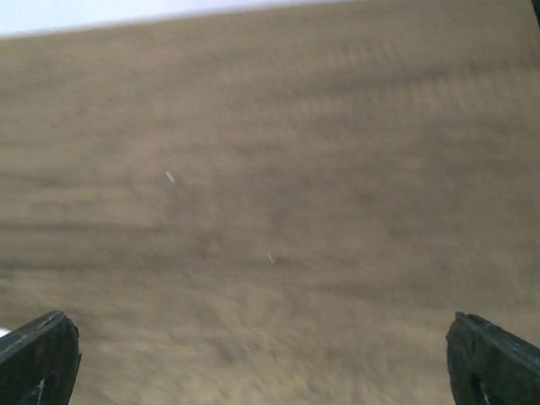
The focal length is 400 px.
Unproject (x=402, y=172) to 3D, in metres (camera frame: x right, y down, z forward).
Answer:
(0.097, -0.022, 0.294)

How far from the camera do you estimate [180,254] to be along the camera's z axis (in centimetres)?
29.2

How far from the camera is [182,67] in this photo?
1.141ft

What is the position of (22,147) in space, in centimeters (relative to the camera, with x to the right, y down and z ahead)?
(-21.9, -4.8, 33.9)

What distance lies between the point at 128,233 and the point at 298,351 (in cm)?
15.3

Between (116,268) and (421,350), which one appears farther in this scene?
(116,268)

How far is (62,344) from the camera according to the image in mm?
88

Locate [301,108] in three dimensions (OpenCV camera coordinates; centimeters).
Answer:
(2.6, -7.6, 32.0)

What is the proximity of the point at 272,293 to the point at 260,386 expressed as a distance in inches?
2.33

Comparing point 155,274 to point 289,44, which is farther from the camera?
point 289,44

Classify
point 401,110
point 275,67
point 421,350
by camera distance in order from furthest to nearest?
point 275,67 → point 401,110 → point 421,350

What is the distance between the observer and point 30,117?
34.9cm

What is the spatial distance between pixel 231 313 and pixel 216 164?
0.374 feet

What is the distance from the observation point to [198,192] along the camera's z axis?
1.006 ft

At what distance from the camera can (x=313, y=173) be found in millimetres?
301

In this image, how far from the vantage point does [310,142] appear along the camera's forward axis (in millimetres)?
310

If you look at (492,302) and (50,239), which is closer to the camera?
(492,302)

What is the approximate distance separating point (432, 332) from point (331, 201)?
10.8cm

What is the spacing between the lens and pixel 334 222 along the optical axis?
0.287m

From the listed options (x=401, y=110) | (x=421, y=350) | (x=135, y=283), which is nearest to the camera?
(x=421, y=350)

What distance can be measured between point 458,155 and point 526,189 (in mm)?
49

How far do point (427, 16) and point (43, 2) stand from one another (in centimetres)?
34.5

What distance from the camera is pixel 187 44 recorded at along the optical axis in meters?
0.356
